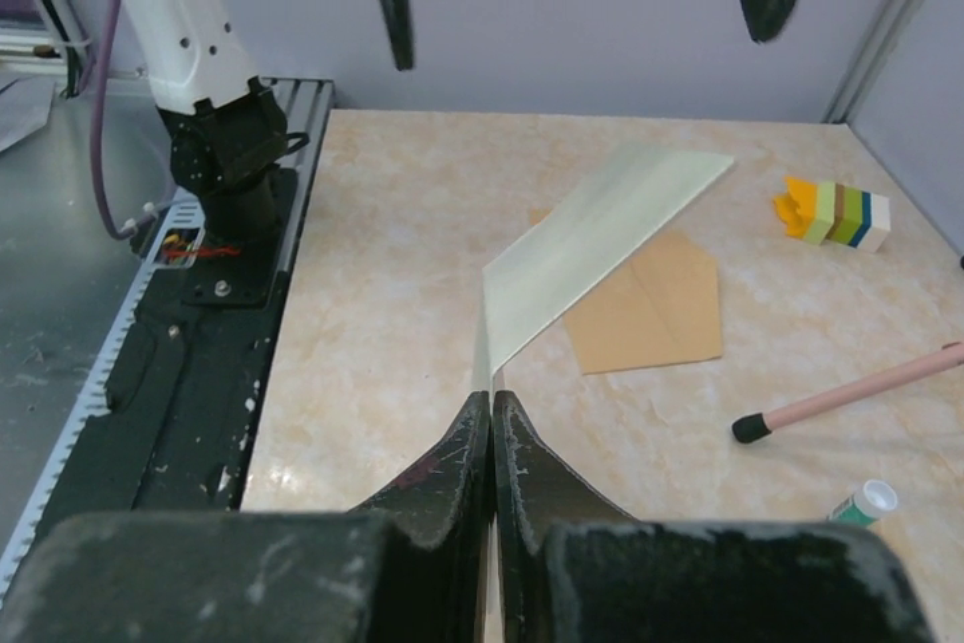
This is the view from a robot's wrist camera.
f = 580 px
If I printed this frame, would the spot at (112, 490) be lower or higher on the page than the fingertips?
In the frame, the spot at (112, 490) appears lower than the fingertips.
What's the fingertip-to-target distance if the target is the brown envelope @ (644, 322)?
40.1 cm away.
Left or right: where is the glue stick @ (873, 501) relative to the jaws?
right
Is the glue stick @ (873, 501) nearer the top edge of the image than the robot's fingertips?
No.
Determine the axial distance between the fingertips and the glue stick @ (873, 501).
6.2 cm in the pointing direction.
